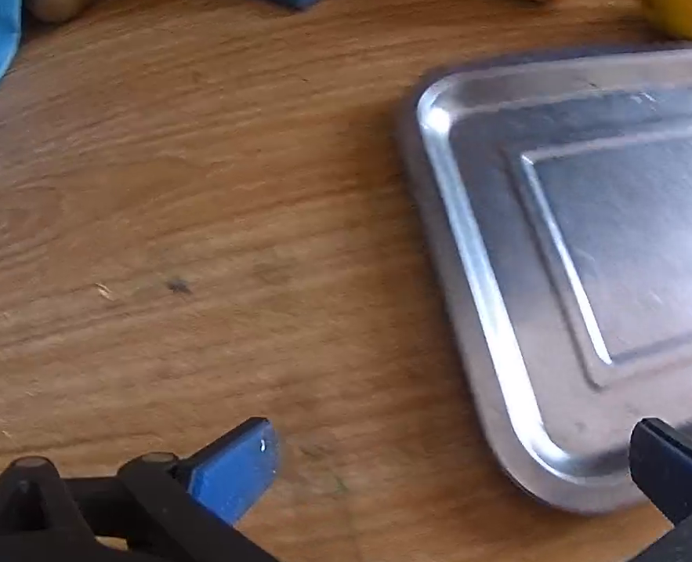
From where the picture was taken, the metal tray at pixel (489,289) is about 21.8 centimetres away.
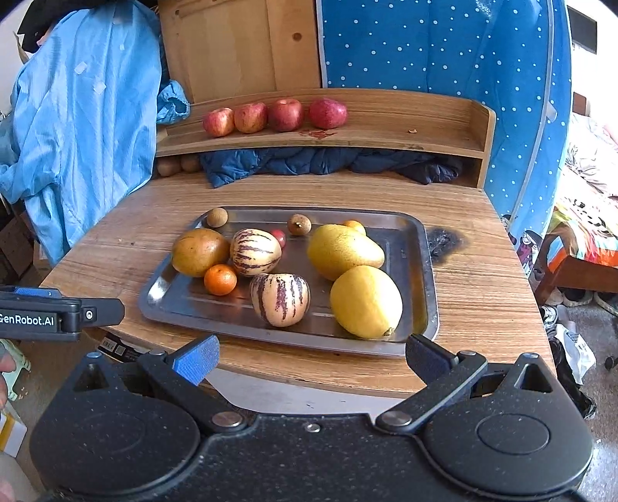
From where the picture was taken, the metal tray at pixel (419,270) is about 28.1 centimetres away.
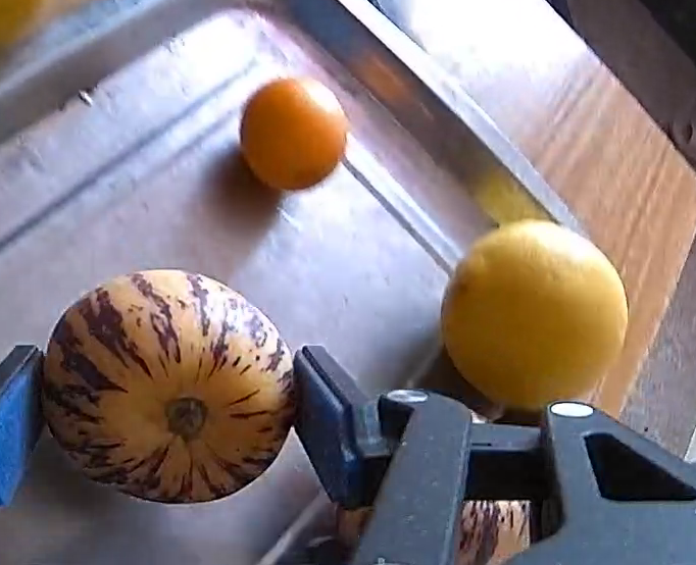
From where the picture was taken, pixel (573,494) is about 8.4 centimetres away.
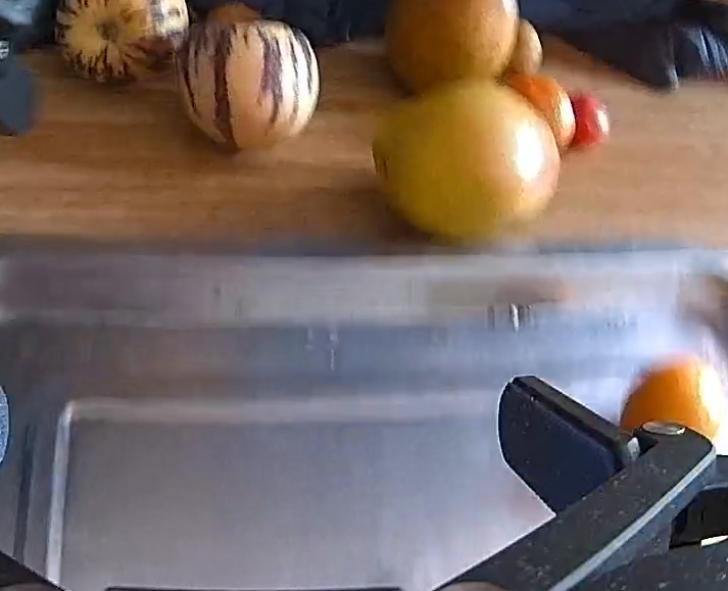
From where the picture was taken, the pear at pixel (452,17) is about 28.7 centimetres away.
